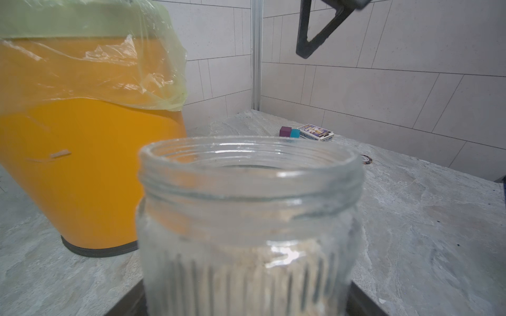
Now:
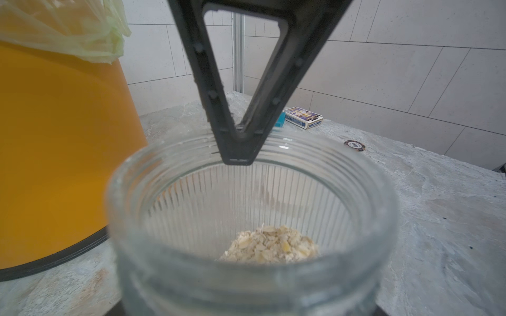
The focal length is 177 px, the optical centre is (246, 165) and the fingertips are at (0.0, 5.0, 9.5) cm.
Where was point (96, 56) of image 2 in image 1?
[175, 107]
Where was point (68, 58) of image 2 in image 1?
[161, 111]
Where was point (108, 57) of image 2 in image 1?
[180, 106]
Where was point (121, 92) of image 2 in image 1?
[182, 125]
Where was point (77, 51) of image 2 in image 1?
[167, 106]
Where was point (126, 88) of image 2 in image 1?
[183, 122]
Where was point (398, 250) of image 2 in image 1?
[394, 245]
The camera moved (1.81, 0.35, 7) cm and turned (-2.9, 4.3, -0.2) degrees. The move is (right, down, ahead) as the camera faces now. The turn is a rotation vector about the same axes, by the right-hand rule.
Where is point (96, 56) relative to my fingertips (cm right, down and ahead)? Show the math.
In image 1: (175, 107)
Lens distortion: small
Without the rotation = (175, 107) rotated by (2.9, -4.3, 0.2) degrees = (158, 94)
Parallax in x = 158 − 96 = 62 px
Pixels from centre = 158 − 246 = -88 px
Depth = (focal length × move right − pixels from centre × move ahead) ÷ parallax = (177 × 1.81 − (-88) × 7) ÷ 62 = (320.37 − (-616)) ÷ 62 = 936.37 ÷ 62 = 15.1 cm
Right of the camera ≈ -12.7 cm
Down from the camera ≈ -8.7 cm
From the fingertips = (right, down, depth) − fingertips = (-12.7, -8.7, 15.1) − (0.0, 5.0, 9.5) = (-12.7, -13.7, 5.6) cm
If I closed now, would that point be between the fingertips? no
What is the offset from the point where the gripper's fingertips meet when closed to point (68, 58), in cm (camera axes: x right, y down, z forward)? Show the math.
In image 1: (161, 111)
Lens distortion: small
Without the rotation = (161, 111) rotated by (2.9, -4.3, 0.2) degrees = (143, 98)
Parallax in x = 143 − 68 = 75 px
Pixels from centre = 143 − 246 = -103 px
Depth = (focal length × move right − pixels from centre × move ahead) ÷ parallax = (177 × 1.81 − (-103) × 7) ÷ 75 = (320.37 − (-721)) ÷ 75 = 1041.37 ÷ 75 = 13.9 cm
Right of the camera ≈ -13.9 cm
Down from the camera ≈ -7.9 cm
From the fingertips = (right, down, depth) − fingertips = (-13.9, -7.9, 13.9) − (0.0, 5.0, 9.5) = (-13.9, -12.9, 4.4) cm
If I closed now, would that point be between the fingertips? no
